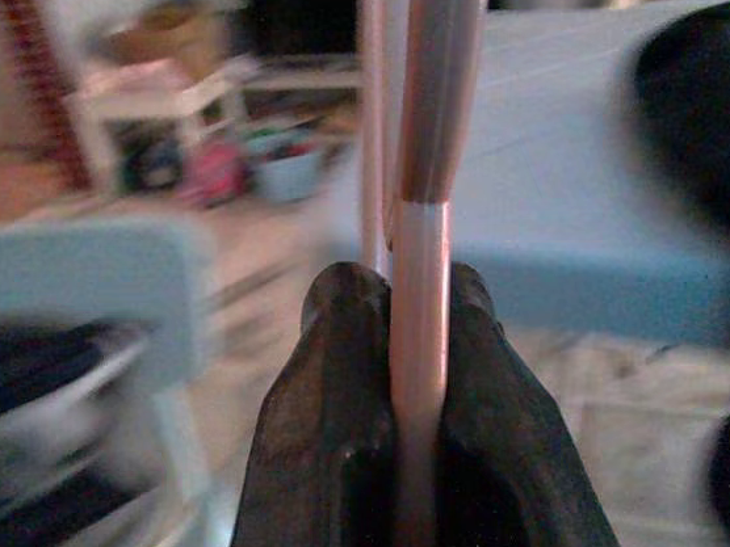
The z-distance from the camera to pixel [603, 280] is 19.9 cm.
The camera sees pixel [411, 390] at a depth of 6.3 cm.
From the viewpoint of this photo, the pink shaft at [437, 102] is 5.8 cm away.
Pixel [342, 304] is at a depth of 7.4 cm.
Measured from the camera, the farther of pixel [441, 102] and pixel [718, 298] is pixel [718, 298].
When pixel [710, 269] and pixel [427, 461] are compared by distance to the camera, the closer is pixel [427, 461].
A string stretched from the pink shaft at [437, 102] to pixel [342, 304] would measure 3.0 cm.
